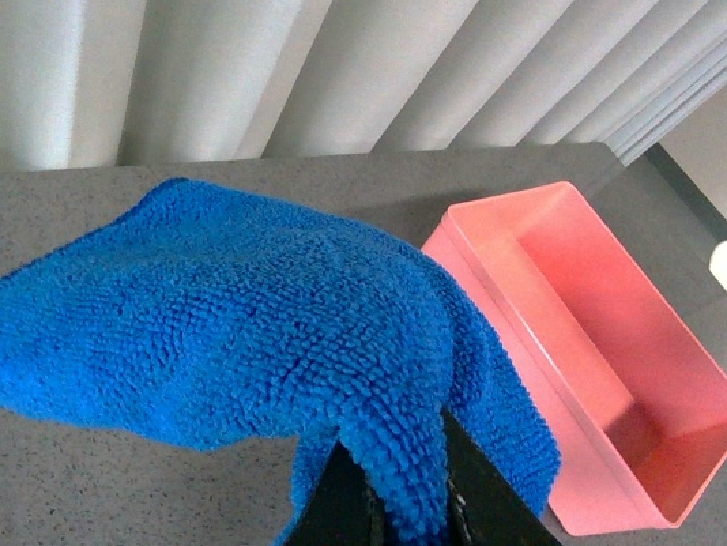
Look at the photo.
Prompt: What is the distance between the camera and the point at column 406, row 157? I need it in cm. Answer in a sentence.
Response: It's roughly 71.9 centimetres from the lens.

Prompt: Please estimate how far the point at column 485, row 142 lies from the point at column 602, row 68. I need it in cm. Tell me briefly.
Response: Somewhere around 19.5 centimetres.

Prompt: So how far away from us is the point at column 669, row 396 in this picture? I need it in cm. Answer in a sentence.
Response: That's 57.8 centimetres.

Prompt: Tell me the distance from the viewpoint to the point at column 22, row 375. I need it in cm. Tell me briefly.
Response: Close to 10.8 centimetres.

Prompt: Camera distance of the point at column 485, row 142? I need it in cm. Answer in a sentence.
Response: Its depth is about 81.6 centimetres.

